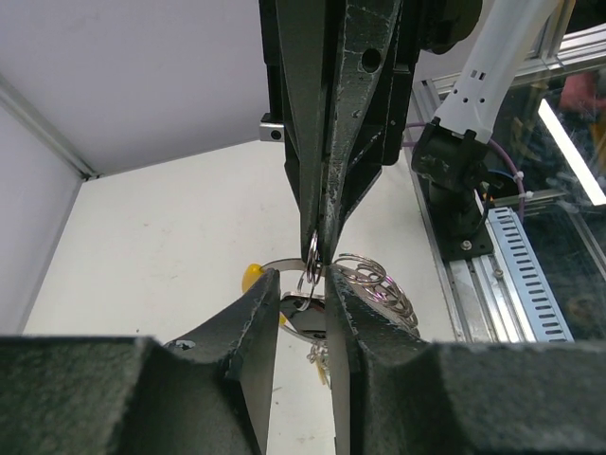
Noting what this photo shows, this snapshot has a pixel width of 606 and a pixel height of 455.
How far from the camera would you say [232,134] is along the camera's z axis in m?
0.819

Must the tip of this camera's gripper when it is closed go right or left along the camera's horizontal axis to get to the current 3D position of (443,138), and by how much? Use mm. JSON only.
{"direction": "right", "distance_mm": 171}

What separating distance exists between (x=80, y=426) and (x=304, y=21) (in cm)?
15.2

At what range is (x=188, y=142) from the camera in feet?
2.734

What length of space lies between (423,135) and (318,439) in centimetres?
39.0

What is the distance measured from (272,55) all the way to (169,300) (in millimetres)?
511

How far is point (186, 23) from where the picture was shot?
62.8 cm

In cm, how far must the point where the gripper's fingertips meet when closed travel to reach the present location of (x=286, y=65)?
8.5

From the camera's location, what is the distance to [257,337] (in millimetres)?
80

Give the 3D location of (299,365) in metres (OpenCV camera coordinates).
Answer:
(-0.005, 0.177, 0.488)

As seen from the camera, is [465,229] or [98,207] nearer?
[465,229]

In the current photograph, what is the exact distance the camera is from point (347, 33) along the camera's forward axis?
0.143 meters

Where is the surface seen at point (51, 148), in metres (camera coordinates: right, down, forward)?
(-0.556, -0.183, 0.811)

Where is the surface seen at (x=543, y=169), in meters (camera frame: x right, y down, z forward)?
(0.366, -0.095, 0.561)

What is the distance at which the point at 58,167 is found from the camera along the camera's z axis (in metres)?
0.820

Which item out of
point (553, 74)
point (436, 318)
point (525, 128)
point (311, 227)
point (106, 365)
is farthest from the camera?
point (553, 74)

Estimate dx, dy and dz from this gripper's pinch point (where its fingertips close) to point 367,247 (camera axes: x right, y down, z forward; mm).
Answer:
(97, 7, 409)

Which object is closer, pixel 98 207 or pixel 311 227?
pixel 311 227

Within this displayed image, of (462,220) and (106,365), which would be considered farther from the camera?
(462,220)

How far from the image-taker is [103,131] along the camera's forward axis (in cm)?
80.5

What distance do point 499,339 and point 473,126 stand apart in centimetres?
25.7

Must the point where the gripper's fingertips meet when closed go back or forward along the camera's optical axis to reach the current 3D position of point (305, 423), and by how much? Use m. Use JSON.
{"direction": "forward", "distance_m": 0.298}

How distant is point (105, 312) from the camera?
0.620 metres

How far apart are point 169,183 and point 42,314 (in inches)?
12.97

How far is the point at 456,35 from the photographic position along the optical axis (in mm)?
258

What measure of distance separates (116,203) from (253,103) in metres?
0.351

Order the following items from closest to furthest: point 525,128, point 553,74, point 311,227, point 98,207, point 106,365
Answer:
point 106,365
point 311,227
point 525,128
point 553,74
point 98,207
